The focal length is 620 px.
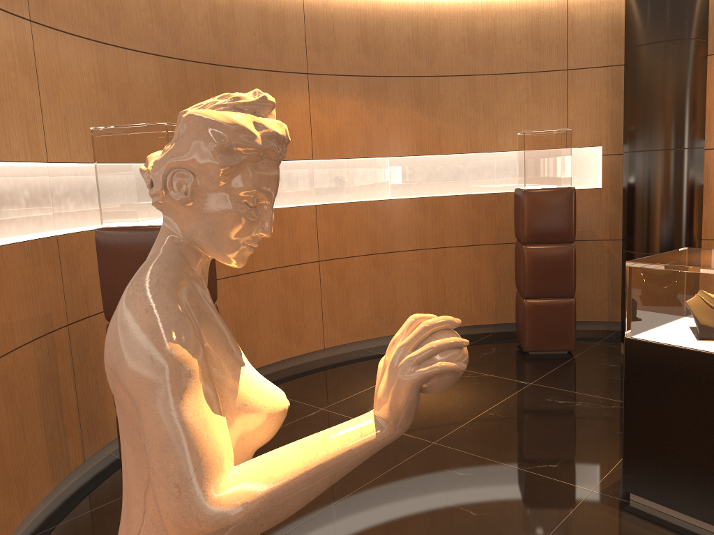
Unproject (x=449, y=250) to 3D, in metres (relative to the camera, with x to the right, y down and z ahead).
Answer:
(0.93, -0.17, 6.21)

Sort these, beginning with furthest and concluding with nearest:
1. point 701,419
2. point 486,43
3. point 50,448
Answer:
point 486,43 > point 50,448 > point 701,419

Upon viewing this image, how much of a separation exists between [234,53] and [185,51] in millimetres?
483

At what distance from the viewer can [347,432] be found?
32.8 inches

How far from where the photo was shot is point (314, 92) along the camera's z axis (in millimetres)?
5479

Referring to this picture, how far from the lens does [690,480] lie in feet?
9.32

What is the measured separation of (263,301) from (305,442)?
4.54 meters

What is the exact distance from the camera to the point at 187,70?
4.57m

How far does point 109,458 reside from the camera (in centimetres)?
393

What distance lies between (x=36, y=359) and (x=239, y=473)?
2901 millimetres

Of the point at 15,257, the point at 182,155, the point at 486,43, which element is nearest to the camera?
the point at 182,155

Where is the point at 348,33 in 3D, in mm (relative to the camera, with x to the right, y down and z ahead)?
(-79, -2123, 5594)

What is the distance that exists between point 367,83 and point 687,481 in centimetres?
420

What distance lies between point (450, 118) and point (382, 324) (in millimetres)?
2126

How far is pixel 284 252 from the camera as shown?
542 cm

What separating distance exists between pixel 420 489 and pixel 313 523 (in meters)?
0.63

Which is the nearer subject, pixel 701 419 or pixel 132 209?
pixel 701 419

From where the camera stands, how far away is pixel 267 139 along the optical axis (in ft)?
3.03

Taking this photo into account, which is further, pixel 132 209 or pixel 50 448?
pixel 50 448

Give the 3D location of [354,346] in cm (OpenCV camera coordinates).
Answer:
(-2, 77, 604)

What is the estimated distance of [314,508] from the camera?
3207mm

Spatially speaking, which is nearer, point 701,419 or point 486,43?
point 701,419

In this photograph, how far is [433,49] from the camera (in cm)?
591
